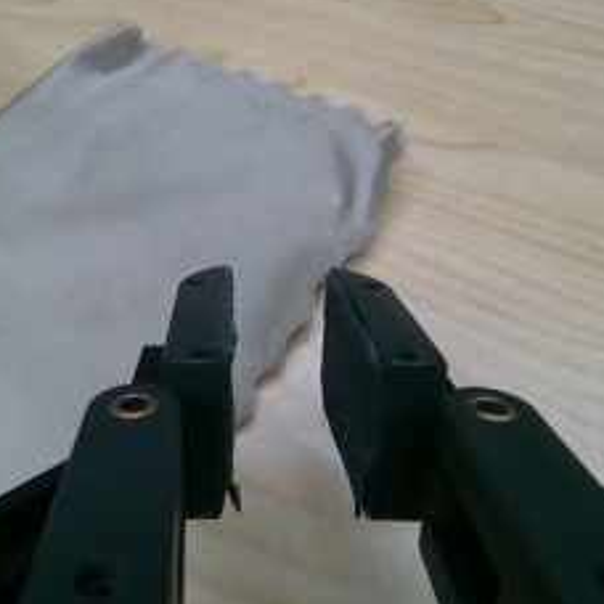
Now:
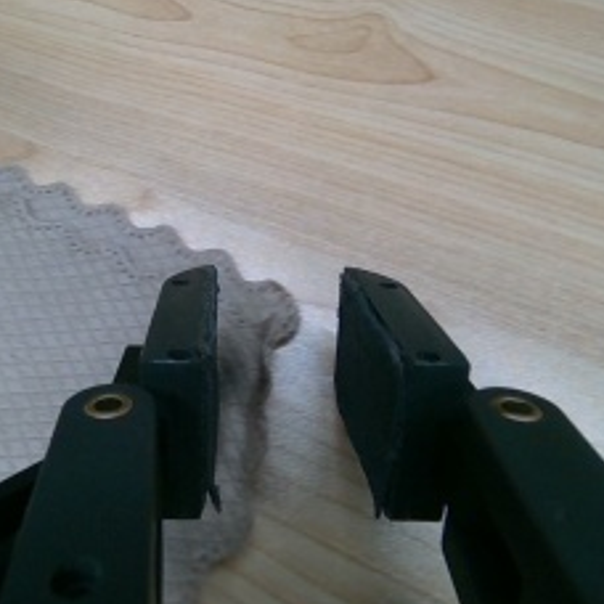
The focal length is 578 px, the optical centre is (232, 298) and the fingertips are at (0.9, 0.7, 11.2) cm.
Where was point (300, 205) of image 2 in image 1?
[408, 88]
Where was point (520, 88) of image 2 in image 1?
[567, 28]
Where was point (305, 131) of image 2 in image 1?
[411, 48]
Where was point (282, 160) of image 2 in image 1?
[395, 64]
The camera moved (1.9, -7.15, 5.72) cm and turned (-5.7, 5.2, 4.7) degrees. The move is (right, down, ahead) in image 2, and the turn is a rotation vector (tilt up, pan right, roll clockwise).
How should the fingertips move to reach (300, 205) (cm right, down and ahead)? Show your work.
Match in image 1: (408, 88)
Lens distortion: small
Without the rotation = (408, 88) rotated by (5.7, -5.2, -4.7) degrees = (338, 14)
Disparity in y = 14 - 205 = -191 px
Pixels from centre = 14 - 298 = -284 px
Depth = (focal length * move down - pixels from centre * move ahead) / disparity = (578 * (-7.15) - (-284) * 5.72) / (-191) = (-4132.7 - (-1624.48)) / (-191) = -2508.22 / (-191) = 13.1 cm
Right of the camera = (x - centre x) * depth / focal length = (300 - 232) * 13.1 / 578 = 1.5 cm
Down from the camera = (y - centre y) * depth / focal length = (205 - 298) * 13.1 / 578 = -2.1 cm
Offset = (right, down, depth) - fingertips = (1.5, -2.1, 13.1) - (0.9, 0.7, 11.2) = (0.6, -2.8, 1.9) cm
Between the fingers? no
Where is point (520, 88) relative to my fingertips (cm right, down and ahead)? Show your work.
Match in image 1: (567, 28)
Lens distortion: small
Without the rotation = (567, 28) rotated by (5.7, -5.2, -4.7) degrees = (491, -56)
Disparity in y = -56 - 88 = -144 px
Pixels from centre = -56 - 298 = -354 px
Depth = (focal length * move down - pixels from centre * move ahead) / disparity = (578 * (-7.15) - (-354) * 5.72) / (-144) = (-4132.7 - (-2024.88)) / (-144) = -2107.82 / (-144) = 14.6 cm
Right of the camera = (x - centre x) * depth / focal length = (520 - 232) * 14.6 / 578 = 7.3 cm
Down from the camera = (y - centre y) * depth / focal length = (88 - 298) * 14.6 / 578 = -5.3 cm
Offset = (right, down, depth) - fingertips = (7.3, -5.3, 14.6) - (0.9, 0.7, 11.2) = (6.4, -6.0, 3.4) cm
Between the fingers? no
